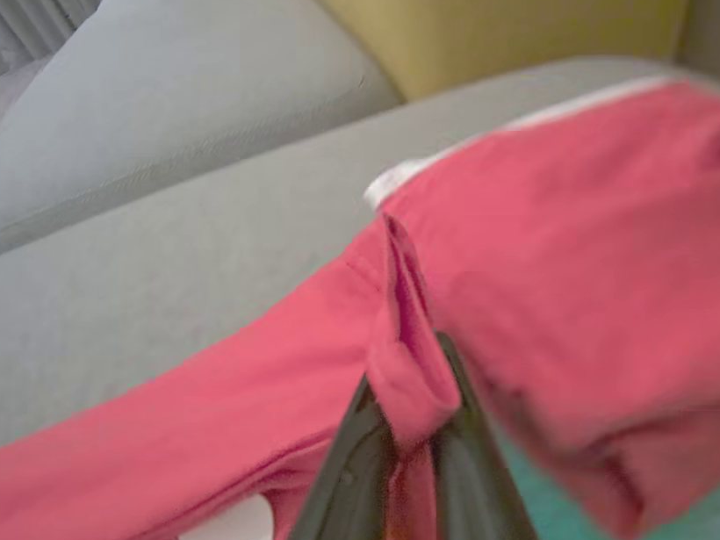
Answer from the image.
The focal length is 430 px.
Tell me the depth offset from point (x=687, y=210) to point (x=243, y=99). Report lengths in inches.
~14.1 inches
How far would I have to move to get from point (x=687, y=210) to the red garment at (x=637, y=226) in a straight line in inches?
~0.8 inches
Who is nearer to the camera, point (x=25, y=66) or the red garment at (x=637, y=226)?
The red garment at (x=637, y=226)
